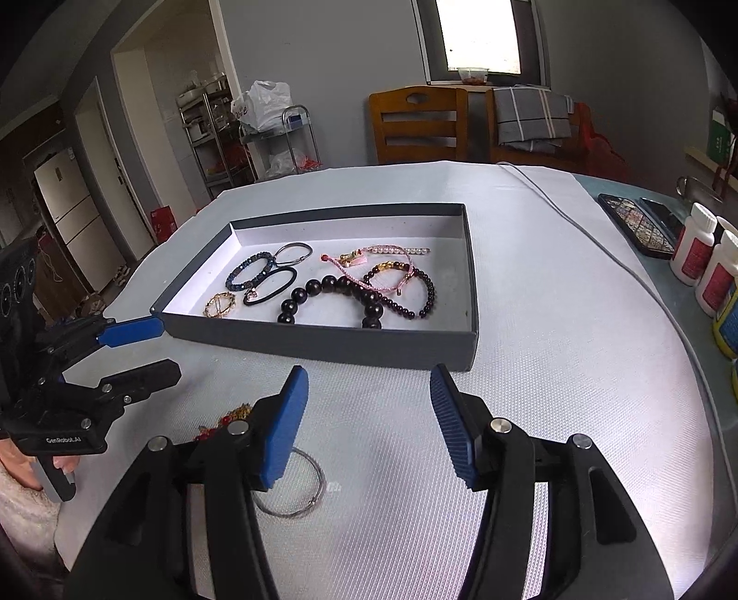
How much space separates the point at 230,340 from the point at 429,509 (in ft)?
0.629

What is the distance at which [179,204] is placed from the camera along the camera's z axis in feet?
6.386

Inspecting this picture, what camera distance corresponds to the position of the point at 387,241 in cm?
30.4

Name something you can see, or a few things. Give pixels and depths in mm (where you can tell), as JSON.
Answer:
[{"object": "silver wire ring", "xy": [296, 490]}, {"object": "grey cable", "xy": [603, 248]}, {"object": "red-and-gold bead chain", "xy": [222, 423]}, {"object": "patterned phone case", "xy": [637, 226]}, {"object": "dark grey tray", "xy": [324, 344], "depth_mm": 185}]

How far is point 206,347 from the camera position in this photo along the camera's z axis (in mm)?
232

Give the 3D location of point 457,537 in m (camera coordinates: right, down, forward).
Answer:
(0.046, 0.121, 0.103)

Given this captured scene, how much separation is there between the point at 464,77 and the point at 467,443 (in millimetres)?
1282

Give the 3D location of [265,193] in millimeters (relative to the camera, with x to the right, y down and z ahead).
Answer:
(-210, -218, 529)

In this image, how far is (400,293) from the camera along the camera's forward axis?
23.8cm

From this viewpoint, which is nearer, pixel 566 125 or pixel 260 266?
pixel 260 266

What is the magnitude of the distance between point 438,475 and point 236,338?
0.176 m

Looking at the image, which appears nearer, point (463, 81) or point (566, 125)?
point (566, 125)

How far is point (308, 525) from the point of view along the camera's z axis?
11.8 centimetres

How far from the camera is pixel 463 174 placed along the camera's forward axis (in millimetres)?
433

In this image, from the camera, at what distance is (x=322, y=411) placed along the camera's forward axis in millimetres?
173

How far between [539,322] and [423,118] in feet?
3.632

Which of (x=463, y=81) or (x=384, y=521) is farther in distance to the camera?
(x=463, y=81)

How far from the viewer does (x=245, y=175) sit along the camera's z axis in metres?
2.232
